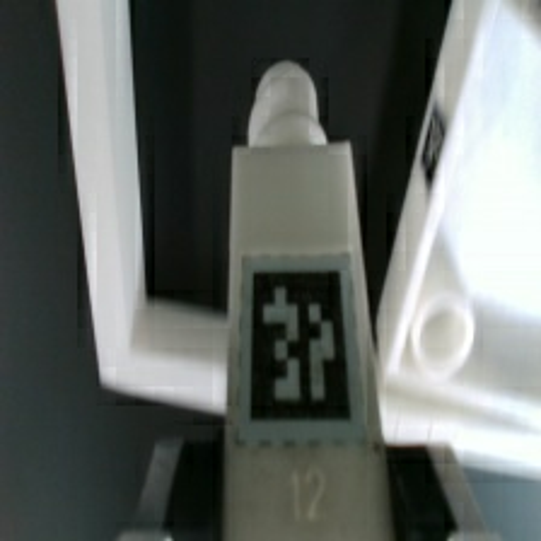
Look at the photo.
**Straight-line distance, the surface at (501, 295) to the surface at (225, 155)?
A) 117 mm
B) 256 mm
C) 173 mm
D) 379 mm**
C) 173 mm

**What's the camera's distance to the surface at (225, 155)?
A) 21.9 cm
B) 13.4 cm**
A) 21.9 cm

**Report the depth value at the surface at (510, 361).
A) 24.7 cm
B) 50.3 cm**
A) 24.7 cm

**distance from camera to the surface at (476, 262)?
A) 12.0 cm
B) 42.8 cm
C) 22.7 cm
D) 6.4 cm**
C) 22.7 cm

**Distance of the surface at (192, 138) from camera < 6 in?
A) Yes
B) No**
B) No

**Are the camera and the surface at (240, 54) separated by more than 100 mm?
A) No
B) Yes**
B) Yes

